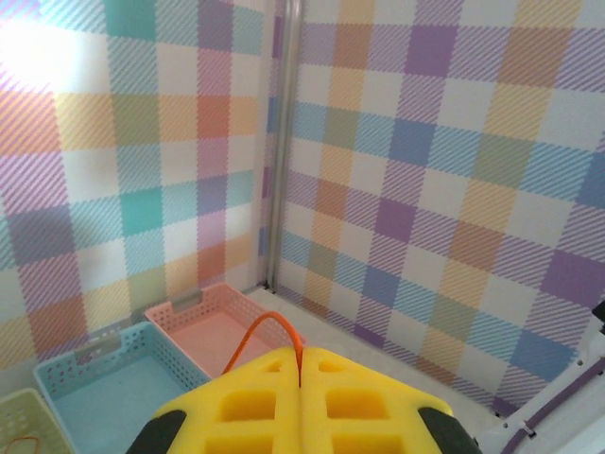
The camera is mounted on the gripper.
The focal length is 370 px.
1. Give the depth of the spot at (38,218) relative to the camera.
Depth: 58.2 cm.
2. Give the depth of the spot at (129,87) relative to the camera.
Depth: 63.0 cm.
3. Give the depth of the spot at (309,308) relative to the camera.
Depth: 107.3 cm.
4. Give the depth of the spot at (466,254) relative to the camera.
Depth: 76.1 cm.
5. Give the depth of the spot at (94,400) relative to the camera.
Depth: 65.4 cm.
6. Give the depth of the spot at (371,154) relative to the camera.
Depth: 83.7 cm.
